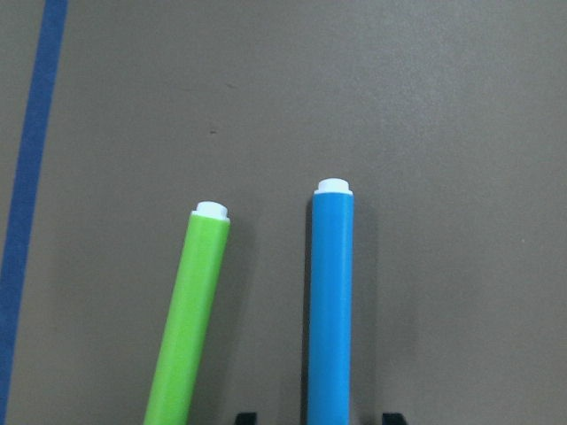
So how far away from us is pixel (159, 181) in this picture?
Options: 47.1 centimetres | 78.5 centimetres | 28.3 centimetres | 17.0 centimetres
17.0 centimetres
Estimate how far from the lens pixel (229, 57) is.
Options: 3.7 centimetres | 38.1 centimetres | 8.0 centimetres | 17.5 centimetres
17.5 centimetres
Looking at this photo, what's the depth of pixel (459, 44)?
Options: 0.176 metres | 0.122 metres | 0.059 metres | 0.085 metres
0.176 metres
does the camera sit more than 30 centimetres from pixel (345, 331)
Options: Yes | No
No
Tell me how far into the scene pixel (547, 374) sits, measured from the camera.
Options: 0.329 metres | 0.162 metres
0.162 metres
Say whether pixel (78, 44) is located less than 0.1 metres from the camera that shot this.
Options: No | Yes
No
